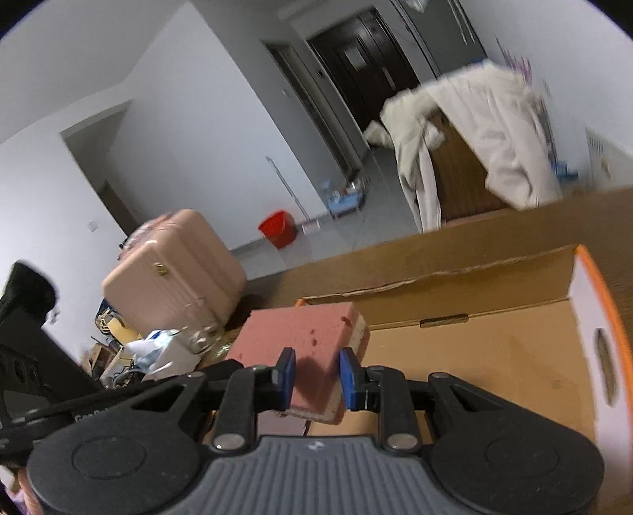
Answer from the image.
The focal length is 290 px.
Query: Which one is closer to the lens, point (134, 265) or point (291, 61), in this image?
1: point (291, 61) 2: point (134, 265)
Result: 2: point (134, 265)
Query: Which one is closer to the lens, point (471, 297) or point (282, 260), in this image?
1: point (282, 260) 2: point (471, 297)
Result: 2: point (471, 297)
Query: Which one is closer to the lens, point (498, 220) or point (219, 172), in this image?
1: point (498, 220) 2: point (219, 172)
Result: 1: point (498, 220)
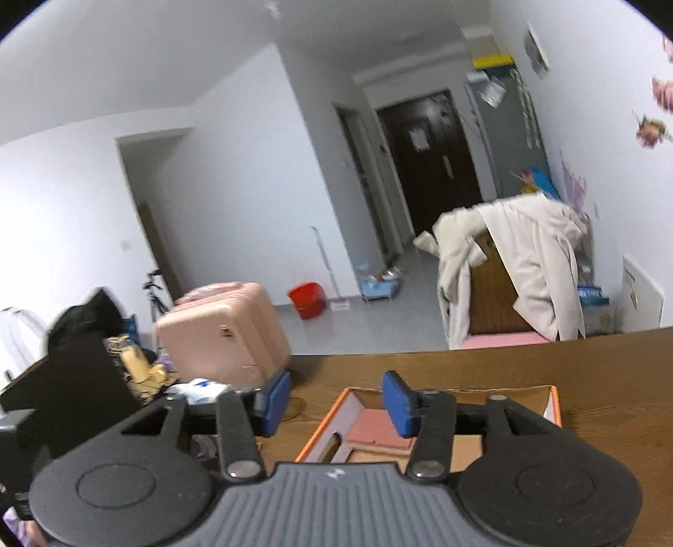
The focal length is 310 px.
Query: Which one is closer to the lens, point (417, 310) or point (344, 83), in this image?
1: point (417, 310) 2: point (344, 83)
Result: 1: point (417, 310)
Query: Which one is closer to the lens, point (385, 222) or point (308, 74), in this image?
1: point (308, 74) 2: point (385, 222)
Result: 1: point (308, 74)
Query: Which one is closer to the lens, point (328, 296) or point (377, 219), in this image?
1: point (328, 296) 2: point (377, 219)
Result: 1: point (328, 296)
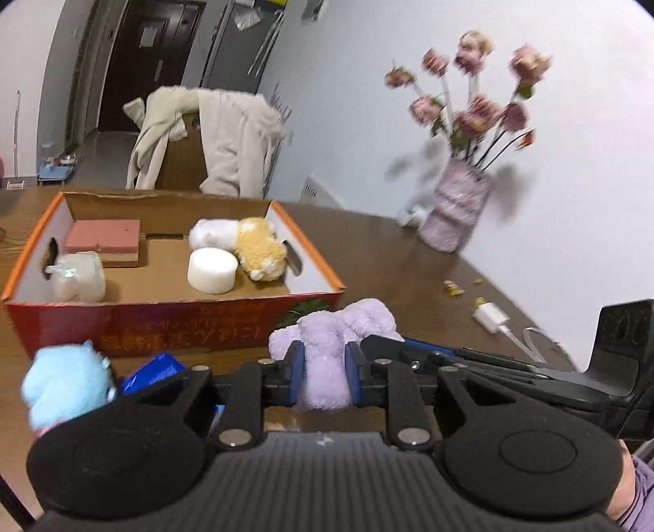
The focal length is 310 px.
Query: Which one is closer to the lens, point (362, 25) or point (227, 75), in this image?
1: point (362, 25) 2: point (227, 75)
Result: 1: point (362, 25)
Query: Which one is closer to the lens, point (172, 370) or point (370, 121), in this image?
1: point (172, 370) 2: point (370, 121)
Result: 1: point (172, 370)
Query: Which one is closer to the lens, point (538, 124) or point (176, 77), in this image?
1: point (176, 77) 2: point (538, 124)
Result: 2: point (538, 124)
